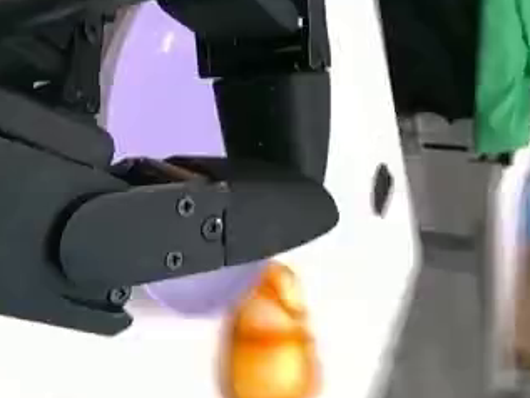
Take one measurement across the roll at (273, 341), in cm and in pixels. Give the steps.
Physical size ≈ 6.1 cm
Endpoints: (224, 348), (312, 336)
Size in pixels = sqrt((312 - 224)^2 + (348 - 336)^2) = 89 px
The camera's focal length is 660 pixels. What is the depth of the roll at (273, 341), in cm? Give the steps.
Depth = focal length * physical size / size in pixels = 660 * 6.1 / 89 = 45.2 cm
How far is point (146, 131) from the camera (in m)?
0.347
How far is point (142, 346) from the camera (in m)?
0.357
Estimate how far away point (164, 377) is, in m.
0.376
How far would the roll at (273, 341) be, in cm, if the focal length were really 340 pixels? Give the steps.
Depth = focal length * physical size / size in pixels = 340 * 6.1 / 89 = 23.3 cm
